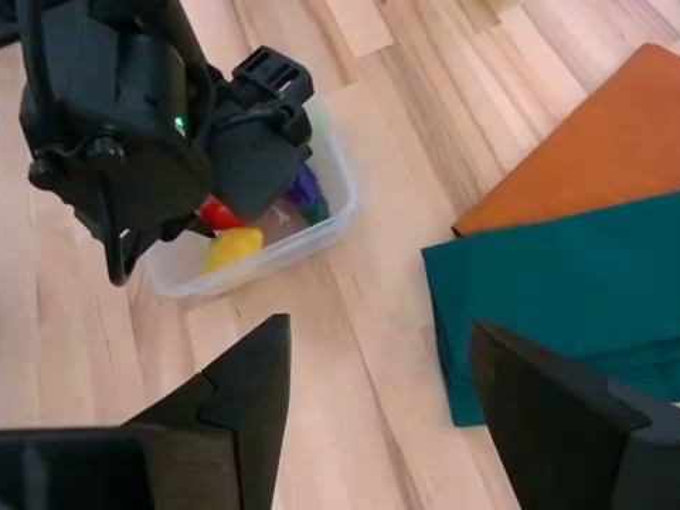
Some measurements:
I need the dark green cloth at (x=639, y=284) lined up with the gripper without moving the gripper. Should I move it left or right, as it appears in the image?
left
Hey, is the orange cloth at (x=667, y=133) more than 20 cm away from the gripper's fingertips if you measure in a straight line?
yes
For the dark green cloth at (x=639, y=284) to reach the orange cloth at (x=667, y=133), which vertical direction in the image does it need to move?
up
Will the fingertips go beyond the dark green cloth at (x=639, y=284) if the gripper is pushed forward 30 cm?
yes
